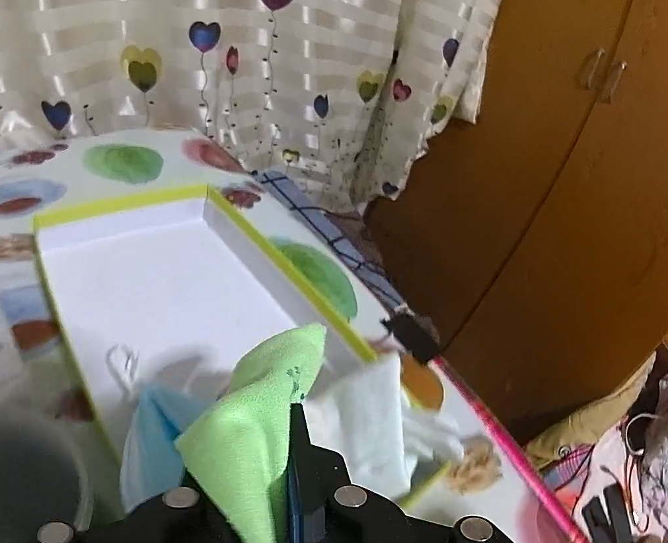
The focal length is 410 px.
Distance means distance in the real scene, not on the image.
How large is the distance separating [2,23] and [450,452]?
621 millimetres

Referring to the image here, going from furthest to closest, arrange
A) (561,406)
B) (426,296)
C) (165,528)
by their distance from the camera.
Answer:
1. (426,296)
2. (561,406)
3. (165,528)

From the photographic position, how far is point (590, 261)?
747mm

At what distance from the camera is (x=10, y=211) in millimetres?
272

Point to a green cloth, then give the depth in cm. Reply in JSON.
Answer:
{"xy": [262, 445], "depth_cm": 8.7}

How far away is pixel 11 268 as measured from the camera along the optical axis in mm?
229

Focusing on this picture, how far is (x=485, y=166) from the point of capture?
87.2cm

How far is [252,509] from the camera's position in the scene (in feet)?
0.242

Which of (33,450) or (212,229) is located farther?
(212,229)

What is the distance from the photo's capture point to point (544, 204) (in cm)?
79.9

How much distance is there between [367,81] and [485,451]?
752 millimetres

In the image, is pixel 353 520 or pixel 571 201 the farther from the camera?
pixel 571 201

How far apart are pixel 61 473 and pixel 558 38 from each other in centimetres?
98.6

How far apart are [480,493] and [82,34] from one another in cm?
63.4

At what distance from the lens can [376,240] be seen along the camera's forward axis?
3.654ft

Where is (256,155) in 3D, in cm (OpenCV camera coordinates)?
(-14.1, -22.3, 74.7)

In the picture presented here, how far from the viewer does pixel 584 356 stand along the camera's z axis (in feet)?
2.584

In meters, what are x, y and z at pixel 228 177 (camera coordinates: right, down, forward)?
(-0.109, -0.101, 0.414)
